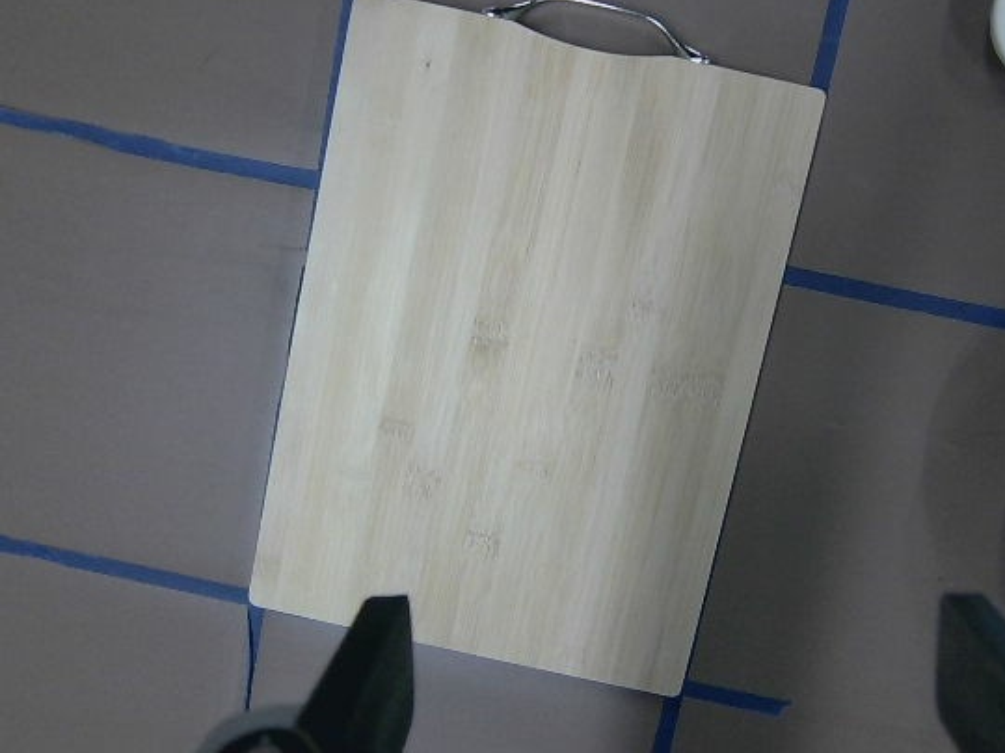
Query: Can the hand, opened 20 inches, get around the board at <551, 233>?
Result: Yes
